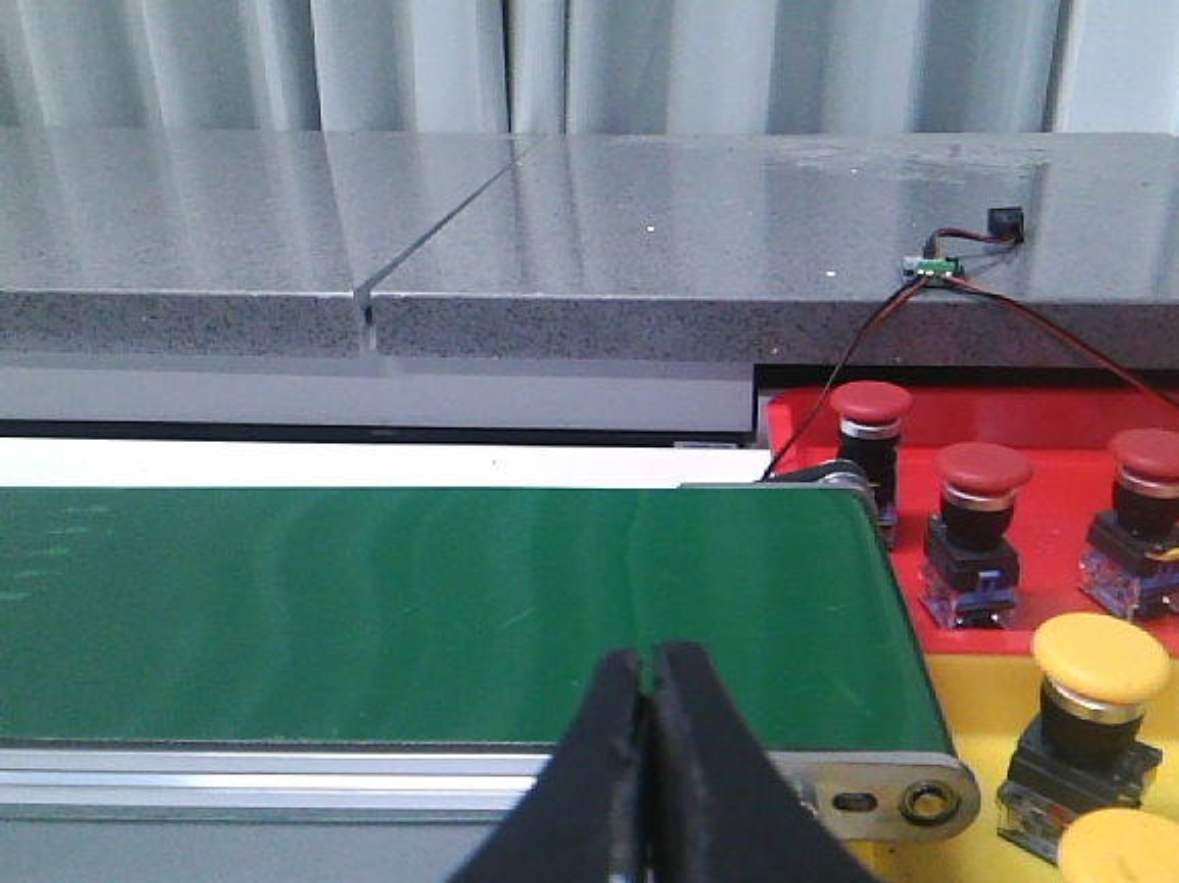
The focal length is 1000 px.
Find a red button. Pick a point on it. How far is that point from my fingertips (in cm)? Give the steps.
Where the fingertips would meet: pixel (673, 726), depth ≈ 11.7 cm
Red button: pixel (977, 469), depth ≈ 40.3 cm
Ahead = object depth − fingertip depth = 40.3 − 11.7 = 28.6 cm
Right of the fingertips ≈ 12.9 cm
Down from the fingertips ≈ -2.5 cm
Straight-line distance = √(ahead² + right² + down²) = √(28.6² + 12.9² + (-2.5)²) = 31.5 cm
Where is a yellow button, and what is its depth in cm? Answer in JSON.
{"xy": [1106, 659], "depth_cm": 29.4}
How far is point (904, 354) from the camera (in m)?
0.562
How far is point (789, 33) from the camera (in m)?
1.132
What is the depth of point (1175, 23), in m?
1.051
